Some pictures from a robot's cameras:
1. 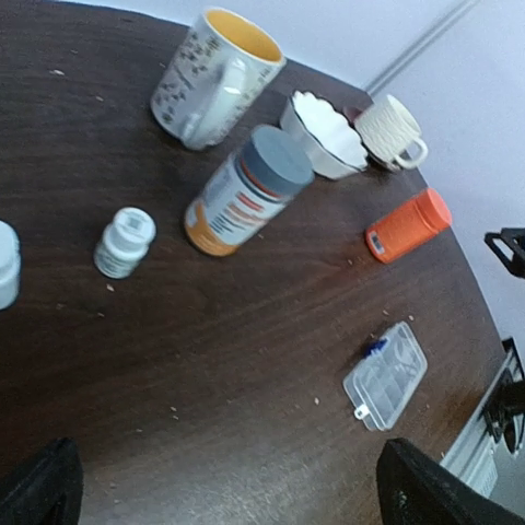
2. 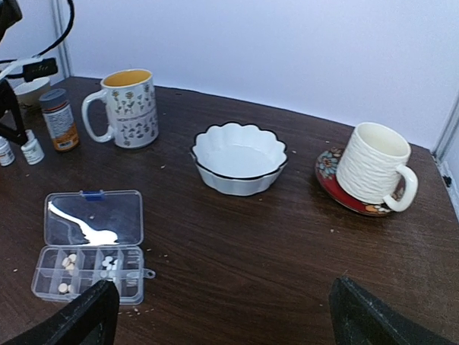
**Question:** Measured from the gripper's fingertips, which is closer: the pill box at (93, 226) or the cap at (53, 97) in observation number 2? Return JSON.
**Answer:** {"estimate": "pill box"}

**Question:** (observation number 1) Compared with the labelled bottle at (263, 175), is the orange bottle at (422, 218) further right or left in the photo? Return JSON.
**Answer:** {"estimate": "right"}

